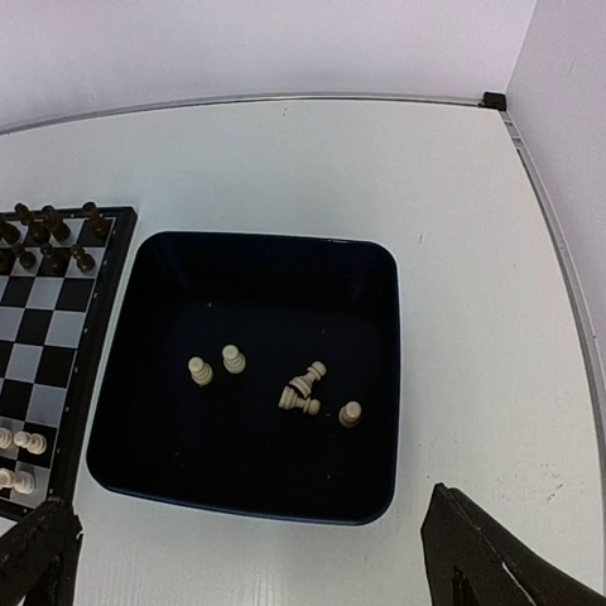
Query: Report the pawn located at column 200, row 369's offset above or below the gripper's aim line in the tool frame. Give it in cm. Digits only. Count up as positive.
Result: -8
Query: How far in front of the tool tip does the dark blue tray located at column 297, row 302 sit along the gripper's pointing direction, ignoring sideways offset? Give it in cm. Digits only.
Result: 24
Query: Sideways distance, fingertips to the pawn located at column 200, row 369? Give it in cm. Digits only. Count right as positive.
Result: -3
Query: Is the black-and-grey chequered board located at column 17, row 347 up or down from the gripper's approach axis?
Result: down
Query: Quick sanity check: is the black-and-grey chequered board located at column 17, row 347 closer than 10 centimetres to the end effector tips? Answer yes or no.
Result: no
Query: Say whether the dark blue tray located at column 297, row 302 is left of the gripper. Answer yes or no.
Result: no
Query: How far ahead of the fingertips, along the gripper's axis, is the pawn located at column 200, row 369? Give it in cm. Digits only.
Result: 18
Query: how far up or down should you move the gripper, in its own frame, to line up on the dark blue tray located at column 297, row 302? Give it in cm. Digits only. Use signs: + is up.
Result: -6
